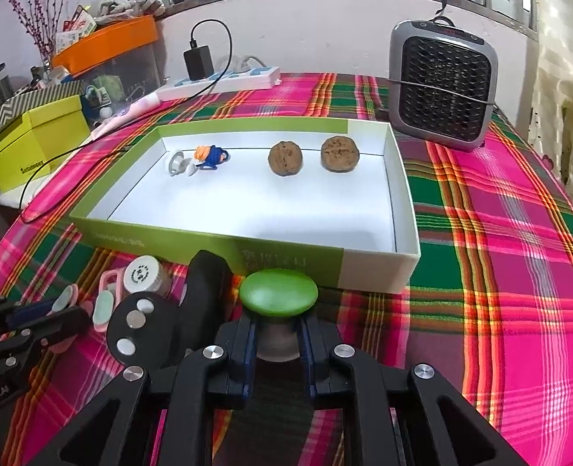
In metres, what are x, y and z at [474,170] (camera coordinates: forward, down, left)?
(0.207, -0.062, -0.188)

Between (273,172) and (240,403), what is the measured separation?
7.35 inches

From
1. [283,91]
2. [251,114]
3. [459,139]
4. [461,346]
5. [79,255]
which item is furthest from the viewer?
[283,91]

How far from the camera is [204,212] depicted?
195 mm

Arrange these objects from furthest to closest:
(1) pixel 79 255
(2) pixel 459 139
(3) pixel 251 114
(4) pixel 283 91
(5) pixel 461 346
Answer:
(4) pixel 283 91 > (3) pixel 251 114 > (2) pixel 459 139 > (1) pixel 79 255 > (5) pixel 461 346

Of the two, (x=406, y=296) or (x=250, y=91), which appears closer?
(x=406, y=296)

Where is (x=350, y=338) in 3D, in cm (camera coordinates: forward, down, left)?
(12.3, 5.3, -3.3)

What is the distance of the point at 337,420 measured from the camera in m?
0.096

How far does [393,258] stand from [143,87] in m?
0.678

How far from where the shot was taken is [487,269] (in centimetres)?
13.8

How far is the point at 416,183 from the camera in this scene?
201 millimetres

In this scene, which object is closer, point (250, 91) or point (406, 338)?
point (406, 338)

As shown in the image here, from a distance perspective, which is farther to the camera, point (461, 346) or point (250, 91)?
point (250, 91)

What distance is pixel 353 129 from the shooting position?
8.46 inches

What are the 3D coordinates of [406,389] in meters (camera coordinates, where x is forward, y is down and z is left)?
(0.064, 0.048, -0.038)

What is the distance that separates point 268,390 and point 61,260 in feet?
0.713

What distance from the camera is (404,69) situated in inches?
7.96

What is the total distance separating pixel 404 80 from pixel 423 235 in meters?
0.161

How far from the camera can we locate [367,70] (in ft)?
1.552

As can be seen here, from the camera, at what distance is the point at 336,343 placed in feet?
0.279

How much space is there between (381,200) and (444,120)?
0.430ft

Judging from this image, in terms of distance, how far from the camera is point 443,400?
0.053 m

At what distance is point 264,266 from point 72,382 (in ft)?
0.492
